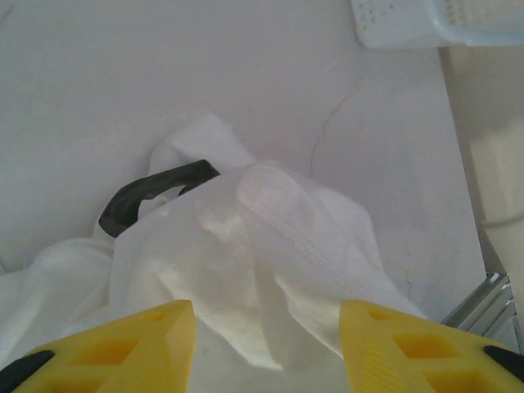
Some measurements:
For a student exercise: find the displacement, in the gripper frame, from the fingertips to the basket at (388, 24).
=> Right by 12.4 cm, then up by 8.9 cm, then forward by 30.0 cm.
